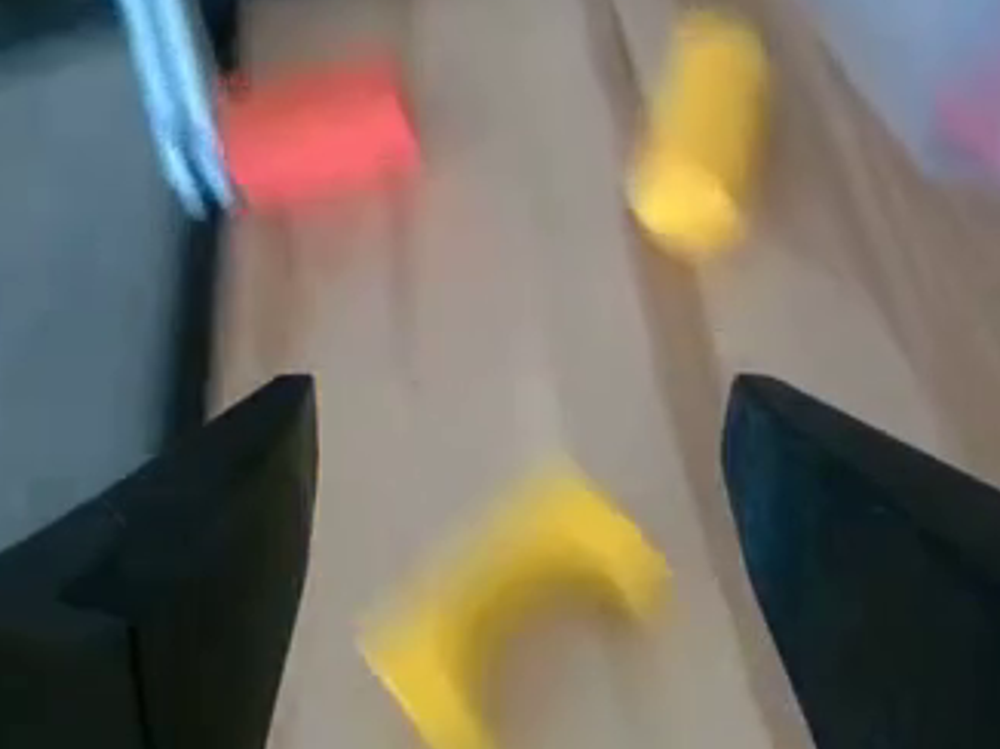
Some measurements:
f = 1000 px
Prompt: For a person facing the camera, which one is on their left, the red block at column 314, row 127 or the yellow cylinder at column 697, row 170?
Response: the yellow cylinder

Prompt: To drag the yellow cylinder at column 697, row 170 away from the centre of the photo, which way should it be pulled, right or left?
Response: right

Prompt: In the camera image, which way should you not move to go from the red block at column 314, row 127 toward the yellow arch block at column 559, row 547, left or right?
Response: left

